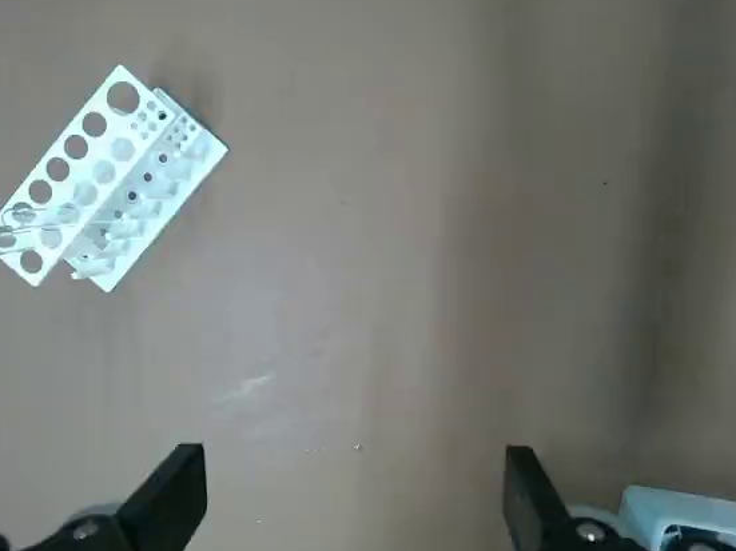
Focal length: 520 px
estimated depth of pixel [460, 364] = 0.613 metres
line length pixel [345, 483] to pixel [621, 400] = 0.353 metres
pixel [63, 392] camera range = 0.633 metres
